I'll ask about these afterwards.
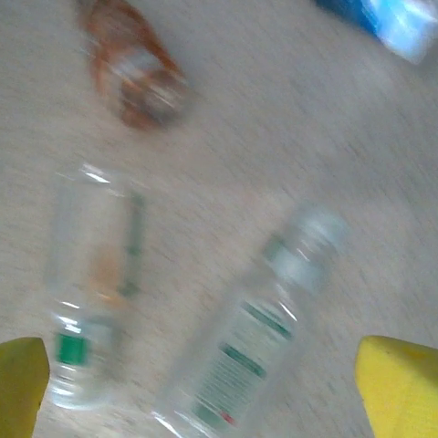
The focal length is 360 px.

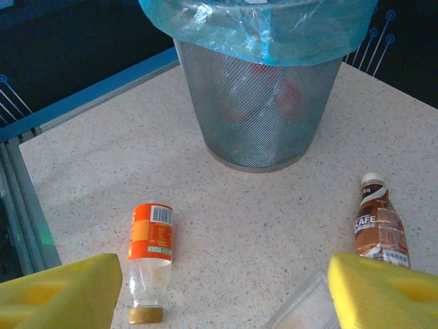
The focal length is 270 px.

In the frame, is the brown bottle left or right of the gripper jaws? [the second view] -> right
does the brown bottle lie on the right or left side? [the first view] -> left
